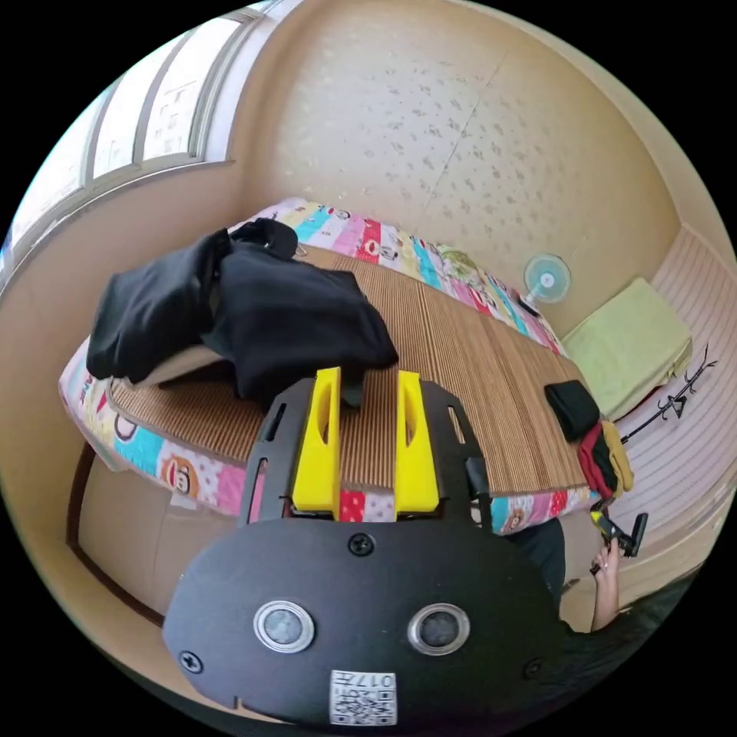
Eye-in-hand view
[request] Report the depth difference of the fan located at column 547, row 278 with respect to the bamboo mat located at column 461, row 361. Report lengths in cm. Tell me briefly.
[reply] 53.5 cm behind.
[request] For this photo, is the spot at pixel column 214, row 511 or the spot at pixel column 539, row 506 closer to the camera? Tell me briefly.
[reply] Should be the spot at pixel column 214, row 511.
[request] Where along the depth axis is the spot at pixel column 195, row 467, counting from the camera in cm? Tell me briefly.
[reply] Looks like 24.2 cm.
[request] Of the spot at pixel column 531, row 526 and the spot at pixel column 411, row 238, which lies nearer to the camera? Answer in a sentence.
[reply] It looks like the spot at pixel column 531, row 526 is nearer.
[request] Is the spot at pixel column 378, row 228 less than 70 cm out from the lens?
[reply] No
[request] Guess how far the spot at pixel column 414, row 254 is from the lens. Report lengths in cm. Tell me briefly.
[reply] Around 113.7 cm.
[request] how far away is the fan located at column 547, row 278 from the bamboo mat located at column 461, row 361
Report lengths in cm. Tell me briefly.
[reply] Best guess: 132.5 cm.
